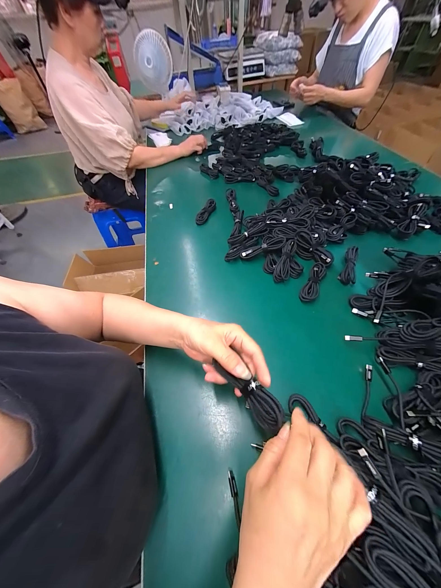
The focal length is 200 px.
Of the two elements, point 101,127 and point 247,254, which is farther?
point 101,127

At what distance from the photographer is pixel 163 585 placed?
0.733 feet

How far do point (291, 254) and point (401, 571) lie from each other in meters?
0.46

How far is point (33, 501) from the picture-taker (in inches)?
5.87

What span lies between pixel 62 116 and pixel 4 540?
1.12m

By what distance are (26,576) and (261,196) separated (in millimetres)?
841

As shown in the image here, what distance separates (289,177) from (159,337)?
29.58 inches

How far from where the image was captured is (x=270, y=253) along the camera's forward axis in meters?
0.51

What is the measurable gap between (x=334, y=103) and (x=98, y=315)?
1.56 meters

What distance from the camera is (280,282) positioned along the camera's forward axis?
47.7 centimetres

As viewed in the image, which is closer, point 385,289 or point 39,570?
point 39,570

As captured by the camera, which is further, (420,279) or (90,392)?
(420,279)

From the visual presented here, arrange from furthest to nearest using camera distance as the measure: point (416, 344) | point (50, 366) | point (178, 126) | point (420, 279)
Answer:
point (178, 126) → point (420, 279) → point (416, 344) → point (50, 366)

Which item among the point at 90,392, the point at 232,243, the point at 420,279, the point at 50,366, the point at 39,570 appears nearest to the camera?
the point at 39,570

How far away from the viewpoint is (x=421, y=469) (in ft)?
0.81

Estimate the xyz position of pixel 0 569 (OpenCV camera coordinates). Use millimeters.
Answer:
(-134, 168, 123)

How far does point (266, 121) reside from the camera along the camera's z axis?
1.11 m

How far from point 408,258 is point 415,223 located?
146 mm

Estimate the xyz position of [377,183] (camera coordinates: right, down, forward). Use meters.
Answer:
(0.443, -0.310, 0.571)

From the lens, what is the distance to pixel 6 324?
0.19 meters

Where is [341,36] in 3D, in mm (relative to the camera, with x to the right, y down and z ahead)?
(622, -1321, 1041)

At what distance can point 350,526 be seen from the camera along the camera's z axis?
0.528ft

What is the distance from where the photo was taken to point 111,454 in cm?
21.0
